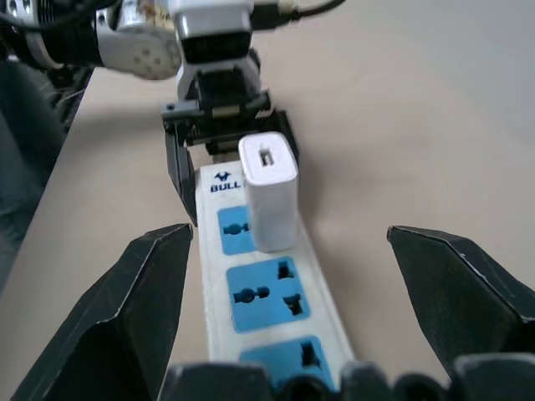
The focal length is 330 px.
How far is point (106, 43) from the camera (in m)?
0.279
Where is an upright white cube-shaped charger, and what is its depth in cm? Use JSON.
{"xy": [269, 190], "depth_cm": 15.5}
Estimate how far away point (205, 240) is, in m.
0.187
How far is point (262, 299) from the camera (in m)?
0.161
